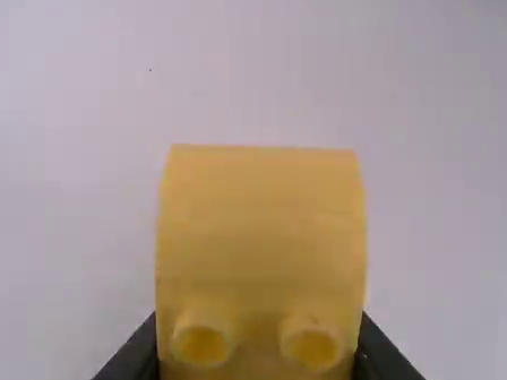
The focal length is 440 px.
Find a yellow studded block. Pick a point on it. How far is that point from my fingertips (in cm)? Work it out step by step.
Where the fingertips would meet: at (256, 326), depth ≈ 9.5 cm
Yellow studded block: at (260, 235), depth ≈ 7.0 cm
Ahead = object depth - fingertip depth = 7.0 - 9.5 = -2.5 cm
Right of the fingertips ≈ 0.1 cm
Down from the fingertips ≈ -2.4 cm
Straight-line distance = sqrt(ahead^2 + right^2 + down^2) = sqrt((-2.5)^2 + 0.1^2 + (-2.4)^2) = 3.5 cm
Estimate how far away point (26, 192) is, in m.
0.200
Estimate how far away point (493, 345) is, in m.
0.197
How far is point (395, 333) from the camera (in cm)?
19.6
